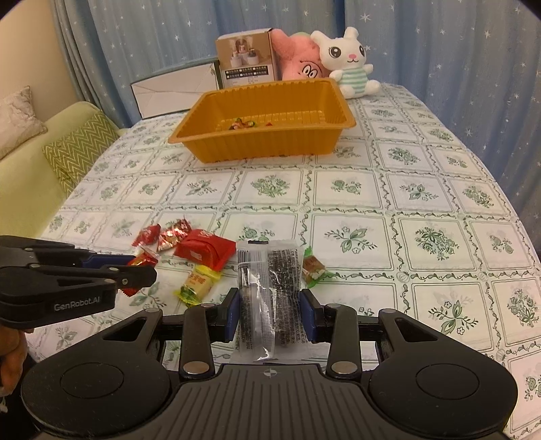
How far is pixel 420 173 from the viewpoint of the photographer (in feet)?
1.024

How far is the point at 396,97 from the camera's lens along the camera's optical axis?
521mm

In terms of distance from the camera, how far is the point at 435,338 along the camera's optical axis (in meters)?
0.063

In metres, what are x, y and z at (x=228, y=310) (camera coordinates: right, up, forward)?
(-0.018, -0.032, 0.102)

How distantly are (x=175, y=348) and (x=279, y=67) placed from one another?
0.639 metres

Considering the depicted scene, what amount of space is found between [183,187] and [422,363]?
367 mm

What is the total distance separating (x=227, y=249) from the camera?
0.249 m

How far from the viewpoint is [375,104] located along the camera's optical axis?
0.494 m

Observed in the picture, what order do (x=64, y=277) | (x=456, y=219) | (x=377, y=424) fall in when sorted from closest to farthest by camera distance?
(x=377, y=424), (x=64, y=277), (x=456, y=219)

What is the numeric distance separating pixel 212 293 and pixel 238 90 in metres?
0.407

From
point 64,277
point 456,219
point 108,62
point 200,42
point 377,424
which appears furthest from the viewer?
point 108,62

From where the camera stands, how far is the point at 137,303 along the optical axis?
9.24 inches

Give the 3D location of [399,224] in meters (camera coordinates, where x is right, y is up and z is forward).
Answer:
(0.145, 0.011, 0.258)

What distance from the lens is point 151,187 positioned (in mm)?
375

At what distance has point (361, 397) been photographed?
45 mm

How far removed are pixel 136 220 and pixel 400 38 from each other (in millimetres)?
830

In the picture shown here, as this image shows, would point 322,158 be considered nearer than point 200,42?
Yes

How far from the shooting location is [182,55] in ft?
2.669

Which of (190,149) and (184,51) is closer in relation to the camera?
(190,149)

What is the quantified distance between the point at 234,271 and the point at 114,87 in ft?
4.863

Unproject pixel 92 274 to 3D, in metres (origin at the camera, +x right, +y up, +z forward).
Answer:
(-0.112, -0.025, 0.130)

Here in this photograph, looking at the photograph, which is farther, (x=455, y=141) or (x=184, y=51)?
(x=184, y=51)

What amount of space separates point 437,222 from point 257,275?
0.234 m
